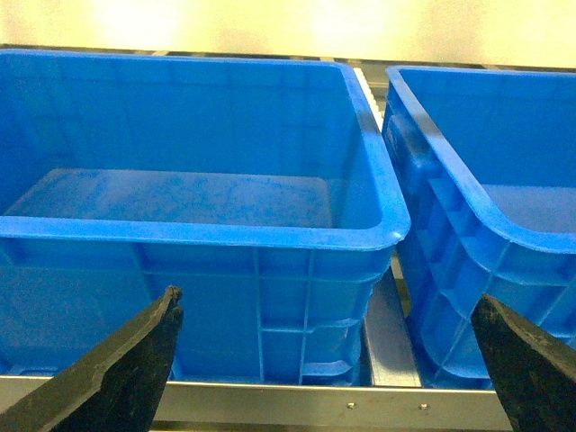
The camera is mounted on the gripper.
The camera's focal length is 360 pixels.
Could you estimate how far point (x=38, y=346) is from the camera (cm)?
about 25.0cm
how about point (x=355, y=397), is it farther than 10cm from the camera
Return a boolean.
true
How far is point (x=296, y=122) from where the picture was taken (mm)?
about 463mm
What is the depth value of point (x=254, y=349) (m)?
about 0.243m
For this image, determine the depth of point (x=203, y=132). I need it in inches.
about 18.8in
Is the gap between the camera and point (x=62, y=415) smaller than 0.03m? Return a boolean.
false
